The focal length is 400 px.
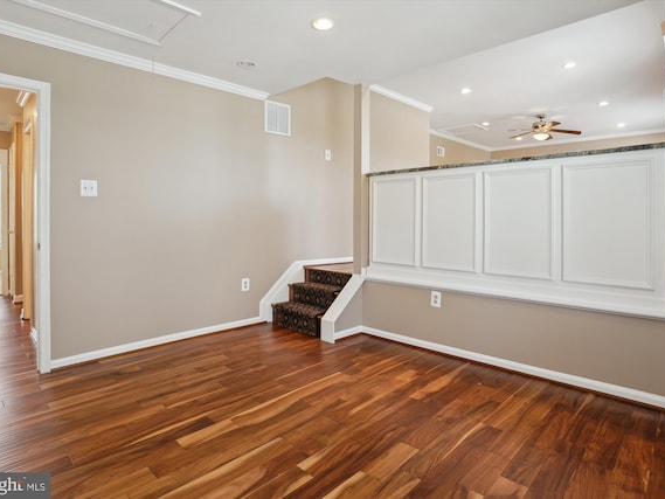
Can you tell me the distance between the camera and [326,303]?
161 inches

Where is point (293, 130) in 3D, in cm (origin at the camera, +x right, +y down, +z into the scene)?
(-43, -134, 449)

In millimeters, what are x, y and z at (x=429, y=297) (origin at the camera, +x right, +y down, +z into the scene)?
(837, 413, 3407)

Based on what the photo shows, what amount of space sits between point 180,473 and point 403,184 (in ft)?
9.08

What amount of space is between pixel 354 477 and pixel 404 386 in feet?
3.39

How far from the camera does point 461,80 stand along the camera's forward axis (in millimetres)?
4480

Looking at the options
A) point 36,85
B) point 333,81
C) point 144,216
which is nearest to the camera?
point 36,85

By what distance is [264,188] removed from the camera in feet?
13.9

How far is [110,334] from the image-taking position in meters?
3.27

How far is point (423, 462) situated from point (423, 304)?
175 cm

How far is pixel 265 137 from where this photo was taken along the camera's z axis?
422 centimetres

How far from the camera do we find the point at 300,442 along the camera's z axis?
6.51 feet

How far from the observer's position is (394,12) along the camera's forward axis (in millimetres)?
2471

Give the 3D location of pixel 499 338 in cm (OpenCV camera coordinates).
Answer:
(126, 67, 297)

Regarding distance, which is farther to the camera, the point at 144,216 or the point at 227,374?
the point at 144,216

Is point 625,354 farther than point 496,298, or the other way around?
point 496,298

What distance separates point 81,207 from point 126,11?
4.74 ft

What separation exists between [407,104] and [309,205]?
202 cm

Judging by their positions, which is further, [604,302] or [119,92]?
[119,92]

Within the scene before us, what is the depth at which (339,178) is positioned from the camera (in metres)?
5.07

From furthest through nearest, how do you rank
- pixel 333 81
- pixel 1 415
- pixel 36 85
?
pixel 333 81, pixel 36 85, pixel 1 415

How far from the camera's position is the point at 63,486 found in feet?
5.46

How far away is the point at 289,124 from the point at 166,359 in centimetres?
271
